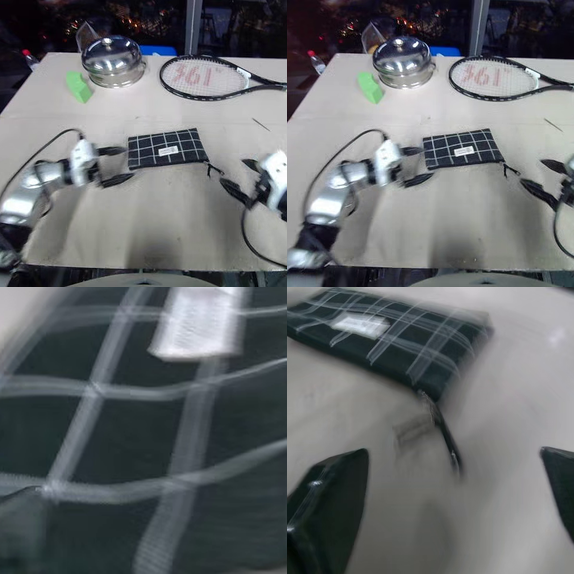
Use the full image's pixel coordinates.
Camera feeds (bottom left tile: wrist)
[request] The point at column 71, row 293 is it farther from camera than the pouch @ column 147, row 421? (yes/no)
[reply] Yes
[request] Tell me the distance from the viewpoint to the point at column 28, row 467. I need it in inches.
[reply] Around 6.6 inches.
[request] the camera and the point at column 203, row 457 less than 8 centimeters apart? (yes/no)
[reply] No
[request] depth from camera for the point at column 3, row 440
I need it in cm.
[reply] Roughly 18.1 centimeters.
